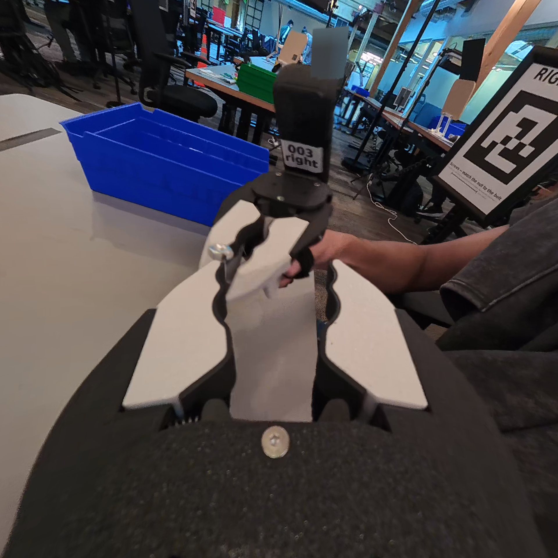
By what amount is pixel 539,284 deeper than pixel 202,491? Measure in m. Format: JSON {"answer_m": 0.23}
What's the distance to pixel 511,62 from the camera position? Measure in m. Format: JSON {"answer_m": 3.92}
Straight-line distance, pixel 539,284 to pixel 456,21? Measure in m. Format: JSON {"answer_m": 7.40}
From this vantage point, how far off is pixel 456,21? Measure in m. Format: JSON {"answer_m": 4.61}
depth check: pixel 328,5 vs pixel 459,168, which is farther
Format: JSON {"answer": "pixel 328,5"}
Could you work out the distance between pixel 459,168 and pixel 328,5? Measure in m. Format: JSON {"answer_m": 2.25}
